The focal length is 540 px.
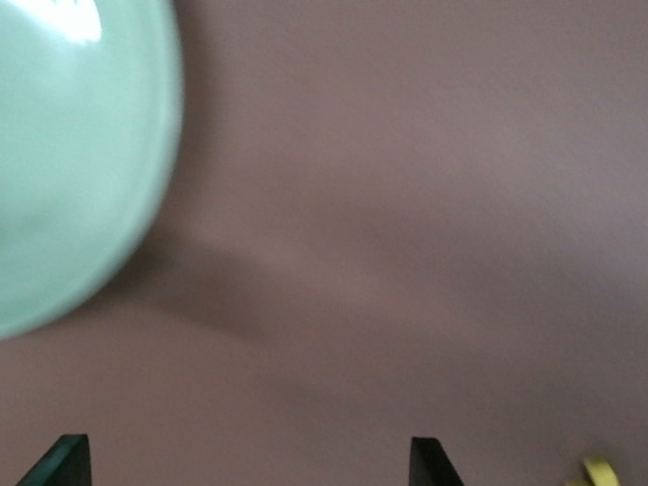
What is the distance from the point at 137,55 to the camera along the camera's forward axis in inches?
7.63

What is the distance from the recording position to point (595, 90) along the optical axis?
0.219 m

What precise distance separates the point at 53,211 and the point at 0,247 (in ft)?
0.093

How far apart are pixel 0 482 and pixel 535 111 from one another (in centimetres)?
29.2

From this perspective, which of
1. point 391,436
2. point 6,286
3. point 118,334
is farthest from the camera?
point 391,436

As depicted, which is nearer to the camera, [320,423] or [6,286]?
[6,286]

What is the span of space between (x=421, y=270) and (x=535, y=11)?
10.7cm

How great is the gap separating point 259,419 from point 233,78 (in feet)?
0.489

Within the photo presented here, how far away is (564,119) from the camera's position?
0.725 feet

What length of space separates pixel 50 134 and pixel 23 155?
15 mm

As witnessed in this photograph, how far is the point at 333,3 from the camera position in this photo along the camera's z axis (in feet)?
0.672

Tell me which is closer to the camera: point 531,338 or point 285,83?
point 285,83

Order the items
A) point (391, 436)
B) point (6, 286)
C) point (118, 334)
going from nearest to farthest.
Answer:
point (6, 286), point (118, 334), point (391, 436)

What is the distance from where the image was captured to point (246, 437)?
0.247 metres

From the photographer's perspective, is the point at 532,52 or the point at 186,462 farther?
the point at 186,462

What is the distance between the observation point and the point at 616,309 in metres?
0.242

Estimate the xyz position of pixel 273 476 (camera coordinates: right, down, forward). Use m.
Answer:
(-0.024, 0.112, 0.253)

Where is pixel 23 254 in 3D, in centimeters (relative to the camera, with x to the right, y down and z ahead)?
(-12.3, 0.5, 21.1)

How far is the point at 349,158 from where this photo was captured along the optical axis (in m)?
0.219

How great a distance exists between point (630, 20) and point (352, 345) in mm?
166

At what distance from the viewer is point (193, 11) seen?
0.201 m

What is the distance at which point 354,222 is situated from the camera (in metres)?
0.225

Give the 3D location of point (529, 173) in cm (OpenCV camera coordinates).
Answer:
(8.2, -2.8, 22.5)
